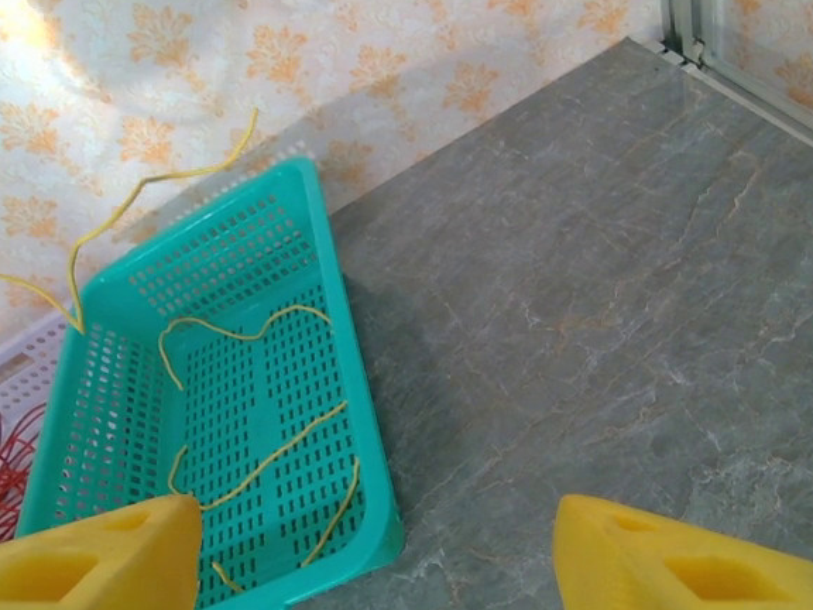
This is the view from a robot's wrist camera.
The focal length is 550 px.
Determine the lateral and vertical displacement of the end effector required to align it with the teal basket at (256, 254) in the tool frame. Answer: 0.114 m to the left; 0.104 m down.
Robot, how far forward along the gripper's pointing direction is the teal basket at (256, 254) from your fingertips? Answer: 0.421 m.
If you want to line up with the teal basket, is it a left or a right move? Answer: Left.
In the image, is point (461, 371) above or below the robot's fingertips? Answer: Above.
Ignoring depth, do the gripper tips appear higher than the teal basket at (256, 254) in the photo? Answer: No.
